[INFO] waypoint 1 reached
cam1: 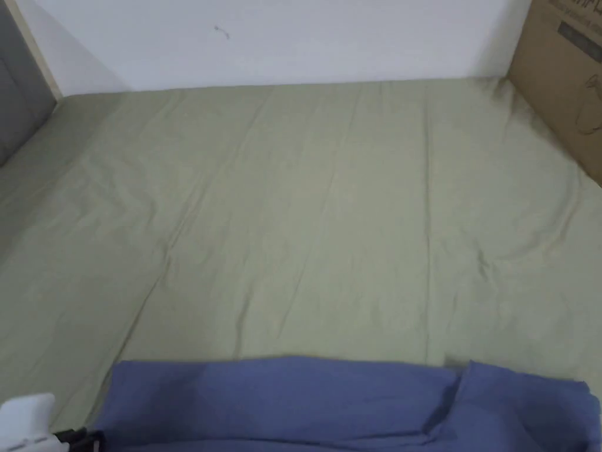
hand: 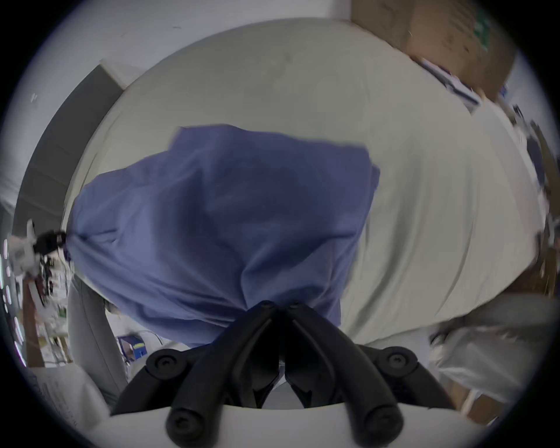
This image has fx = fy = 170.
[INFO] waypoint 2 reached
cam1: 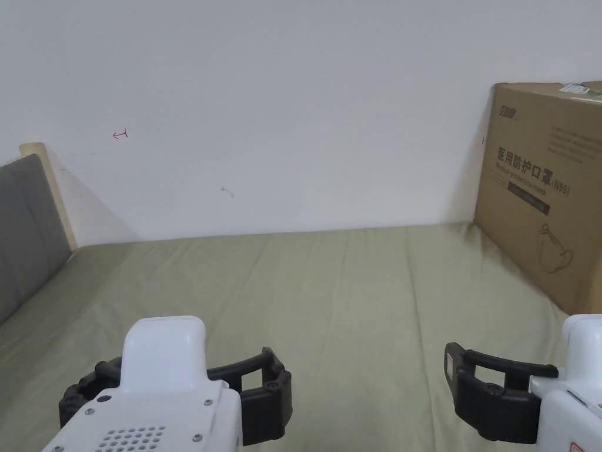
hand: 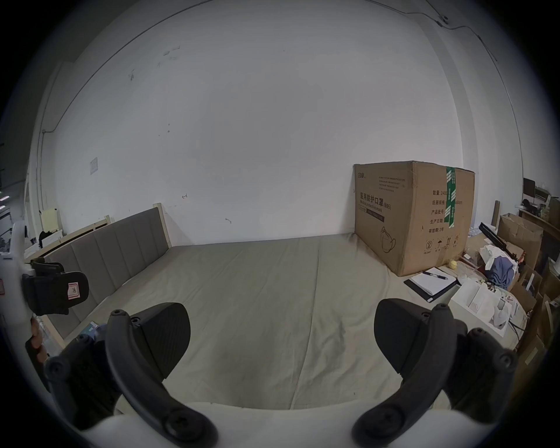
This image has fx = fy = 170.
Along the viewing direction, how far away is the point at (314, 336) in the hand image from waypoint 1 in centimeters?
6.1
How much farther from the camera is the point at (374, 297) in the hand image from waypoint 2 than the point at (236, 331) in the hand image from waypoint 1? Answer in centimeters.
44.8
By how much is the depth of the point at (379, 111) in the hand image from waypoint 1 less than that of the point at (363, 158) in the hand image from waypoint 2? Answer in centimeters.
87.5
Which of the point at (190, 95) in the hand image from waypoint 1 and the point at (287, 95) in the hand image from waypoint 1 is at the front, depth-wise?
point at (287, 95) in the hand image from waypoint 1
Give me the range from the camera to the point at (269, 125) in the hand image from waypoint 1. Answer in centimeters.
14.1
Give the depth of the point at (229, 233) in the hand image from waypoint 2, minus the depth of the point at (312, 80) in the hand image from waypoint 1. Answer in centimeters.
104.3
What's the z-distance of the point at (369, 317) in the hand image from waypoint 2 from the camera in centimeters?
42.9
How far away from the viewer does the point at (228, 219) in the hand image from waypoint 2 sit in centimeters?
116.5
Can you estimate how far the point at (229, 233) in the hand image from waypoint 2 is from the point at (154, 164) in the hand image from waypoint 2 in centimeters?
86.4
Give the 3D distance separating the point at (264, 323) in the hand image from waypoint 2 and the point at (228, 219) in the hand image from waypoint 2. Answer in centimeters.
84.1
